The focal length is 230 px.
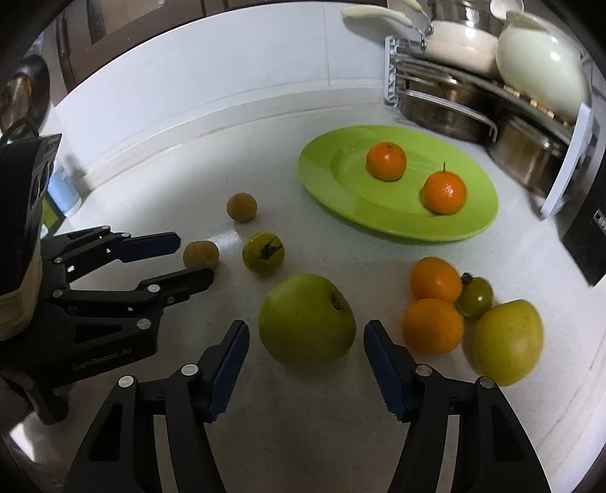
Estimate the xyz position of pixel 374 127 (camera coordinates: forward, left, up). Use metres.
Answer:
(0.278, -0.094, 0.187)

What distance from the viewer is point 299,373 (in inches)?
4.88

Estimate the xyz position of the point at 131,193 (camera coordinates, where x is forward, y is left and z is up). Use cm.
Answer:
(28.5, 27.9, 10.7)

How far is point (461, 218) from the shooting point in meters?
0.165

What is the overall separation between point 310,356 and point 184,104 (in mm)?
475

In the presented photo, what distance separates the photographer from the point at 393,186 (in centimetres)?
21.3

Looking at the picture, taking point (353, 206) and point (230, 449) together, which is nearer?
point (230, 449)

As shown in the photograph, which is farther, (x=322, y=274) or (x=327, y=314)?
(x=322, y=274)

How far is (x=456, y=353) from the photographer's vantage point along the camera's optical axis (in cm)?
11.8

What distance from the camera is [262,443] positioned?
0.099 metres

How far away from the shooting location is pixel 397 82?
0.357m

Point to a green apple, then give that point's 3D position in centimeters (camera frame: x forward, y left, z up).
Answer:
[307, 319], at (9.9, 0.0, -2.5)

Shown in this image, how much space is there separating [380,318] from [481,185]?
0.635 ft

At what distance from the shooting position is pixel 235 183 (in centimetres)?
25.0

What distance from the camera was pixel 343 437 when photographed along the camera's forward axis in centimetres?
9.8

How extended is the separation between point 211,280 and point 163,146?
39.3 cm

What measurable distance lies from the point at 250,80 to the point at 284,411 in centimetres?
48.8

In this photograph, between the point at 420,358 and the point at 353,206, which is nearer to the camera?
the point at 420,358
